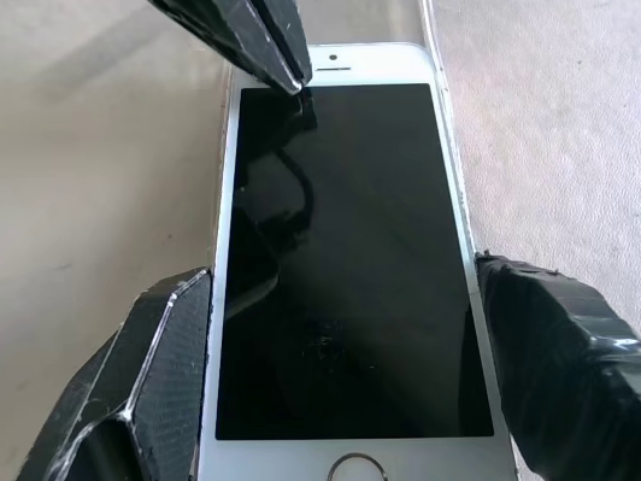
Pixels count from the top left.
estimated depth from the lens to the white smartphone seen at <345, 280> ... 100 mm
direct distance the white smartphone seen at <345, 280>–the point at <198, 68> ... 90 mm
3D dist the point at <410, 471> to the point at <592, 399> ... 34 mm
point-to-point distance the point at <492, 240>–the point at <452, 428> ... 57 mm
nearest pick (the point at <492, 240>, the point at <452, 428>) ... the point at <452, 428>
